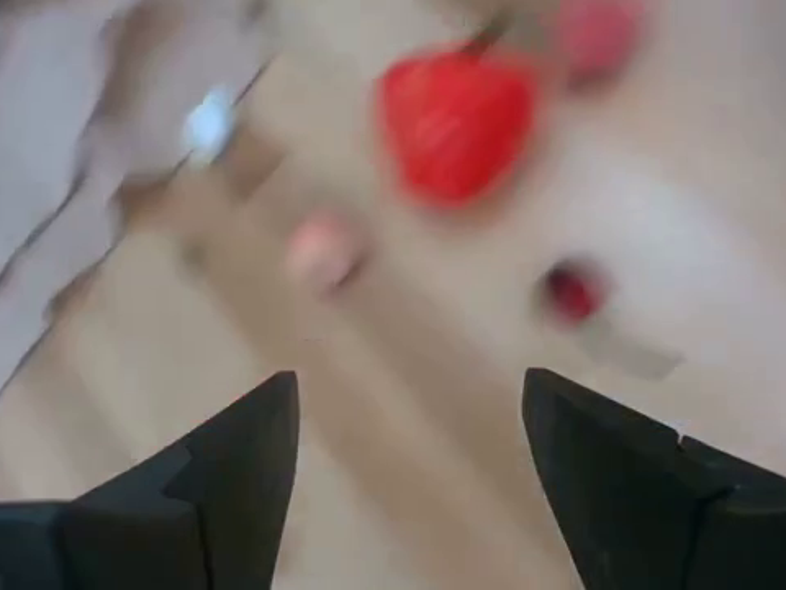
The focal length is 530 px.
Project the fingertip-to-strawberry at pixel (x=459, y=122) vector onto the approach axis: how long is it? Report lengths in mm. Just the number.
=> 91
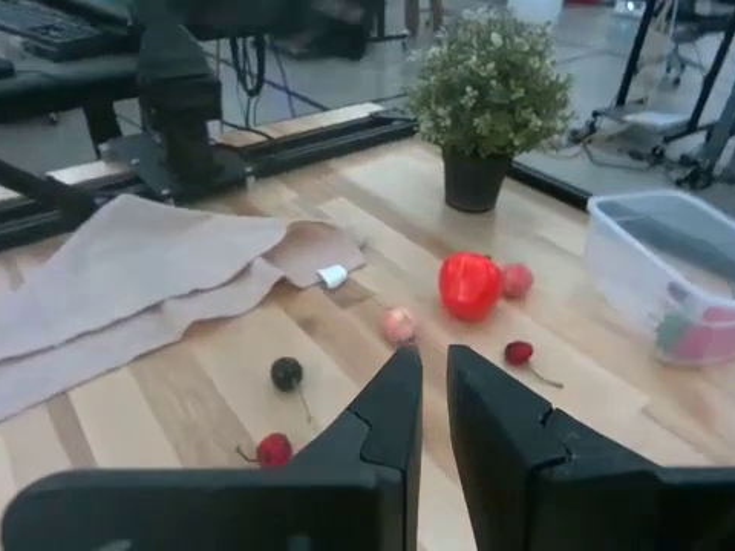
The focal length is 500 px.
Project the fingertip-to-beige cloth at pixel (x=124, y=291) vector onto the approach axis: how long is it? Report lengths in mm. Just the number.
=> 325
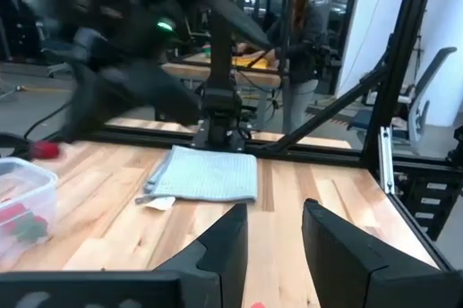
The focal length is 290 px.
Project the fingertip-to-tub at pixel (x=2, y=210) vector onto the approach axis: how long is it? Report lengths in mm. Just the number.
=> 185
